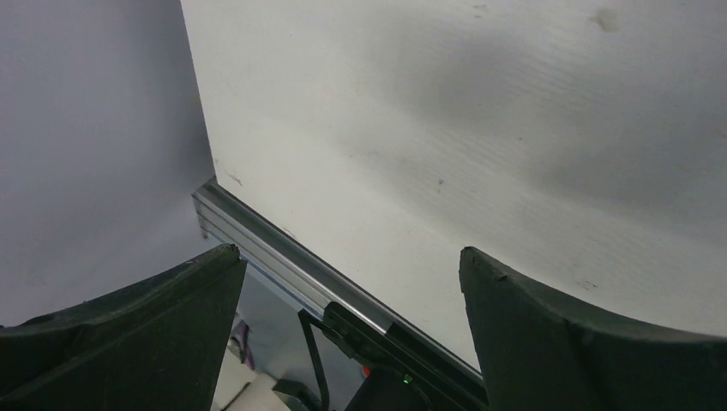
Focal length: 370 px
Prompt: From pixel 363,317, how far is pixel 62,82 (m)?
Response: Close to 0.287m.

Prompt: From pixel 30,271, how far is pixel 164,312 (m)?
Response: Close to 0.296m.

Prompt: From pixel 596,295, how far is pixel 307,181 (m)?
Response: Close to 0.190m.

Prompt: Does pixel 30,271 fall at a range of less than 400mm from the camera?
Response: Yep

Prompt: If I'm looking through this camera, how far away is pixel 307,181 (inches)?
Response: About 10.6in from the camera.

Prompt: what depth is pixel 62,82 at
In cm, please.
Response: Around 23.9cm.

